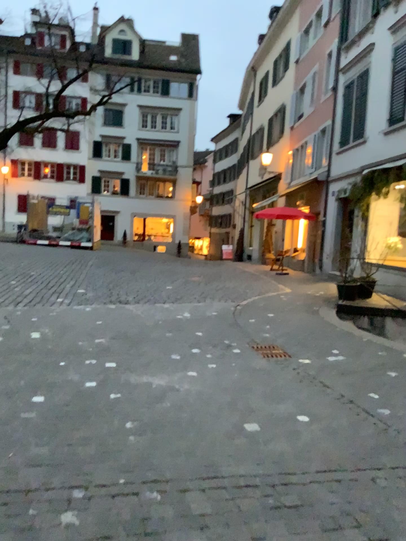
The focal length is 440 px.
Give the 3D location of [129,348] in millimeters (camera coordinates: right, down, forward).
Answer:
(-818, 941, 4965)

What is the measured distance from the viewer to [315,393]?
403cm

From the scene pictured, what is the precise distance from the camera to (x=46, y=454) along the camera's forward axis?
8.40 ft

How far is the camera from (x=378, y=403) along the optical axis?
152 inches

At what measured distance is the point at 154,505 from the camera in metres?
2.17

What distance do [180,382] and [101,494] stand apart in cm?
187

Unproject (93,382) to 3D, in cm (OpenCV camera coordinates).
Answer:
(-94, 102, 383)

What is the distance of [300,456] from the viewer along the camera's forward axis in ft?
9.18

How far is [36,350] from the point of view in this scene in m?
4.54

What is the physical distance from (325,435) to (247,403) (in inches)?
28.3

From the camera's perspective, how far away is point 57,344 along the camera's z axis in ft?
15.8

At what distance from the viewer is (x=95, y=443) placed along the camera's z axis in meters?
2.73

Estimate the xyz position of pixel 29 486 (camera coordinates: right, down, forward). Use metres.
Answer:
(-0.87, 1.12, 2.24)

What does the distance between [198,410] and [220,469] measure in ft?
2.89

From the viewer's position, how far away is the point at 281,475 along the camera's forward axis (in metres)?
2.55

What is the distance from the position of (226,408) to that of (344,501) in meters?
1.31
